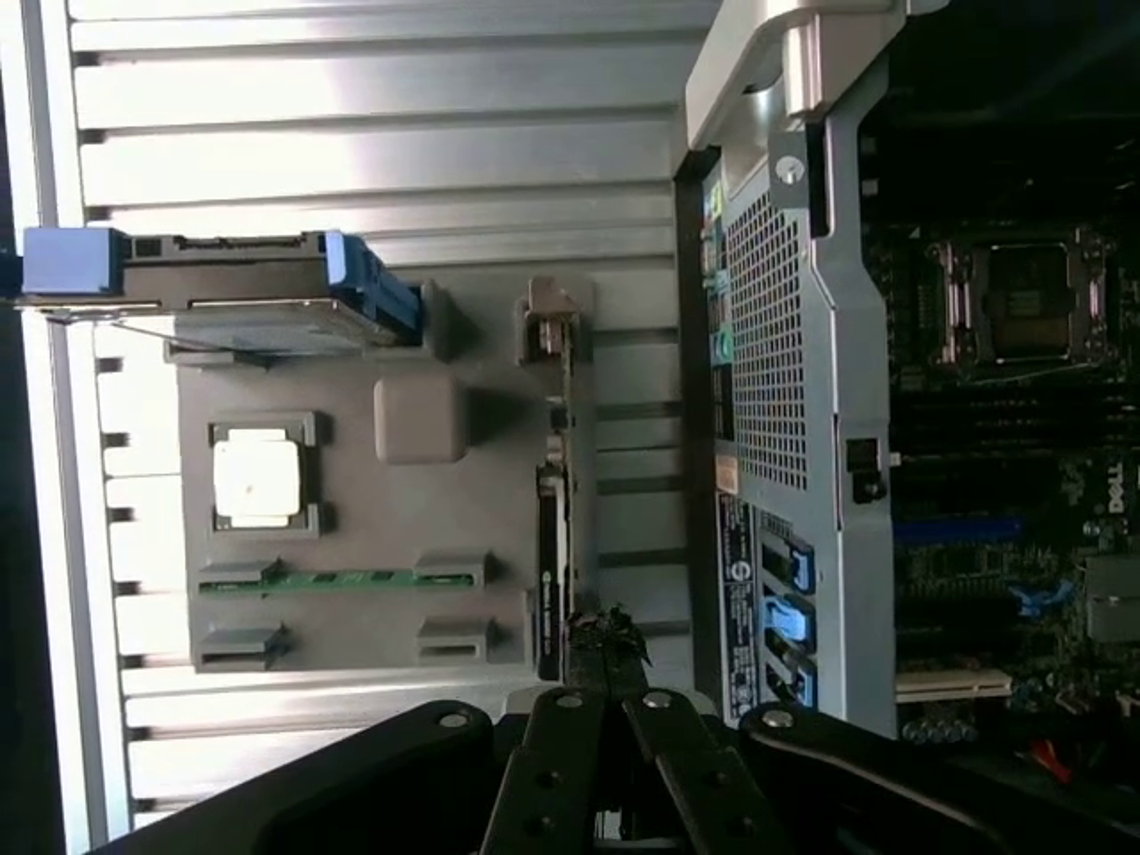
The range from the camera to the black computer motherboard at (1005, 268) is 359 mm.
